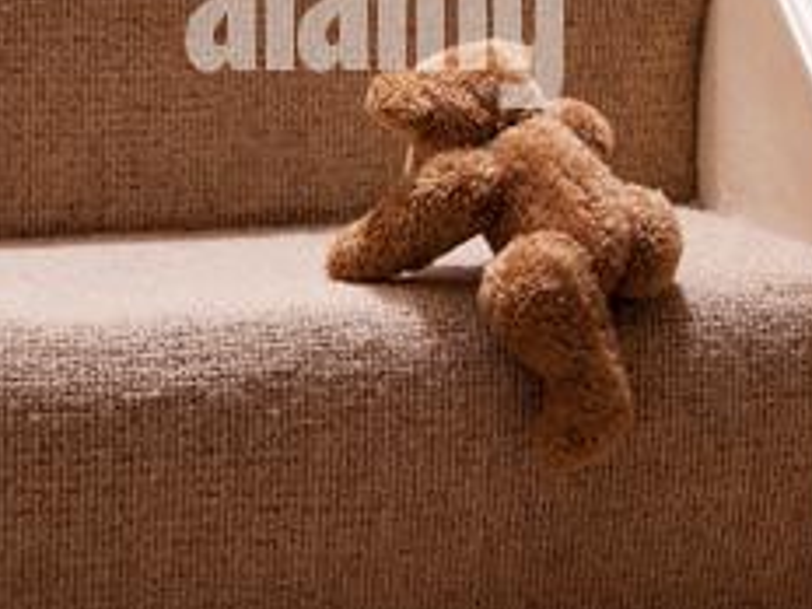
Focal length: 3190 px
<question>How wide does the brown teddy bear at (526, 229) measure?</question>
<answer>Something like 15.3 centimetres.</answer>
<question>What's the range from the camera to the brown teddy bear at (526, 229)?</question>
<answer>About 161.7 centimetres from the camera.</answer>
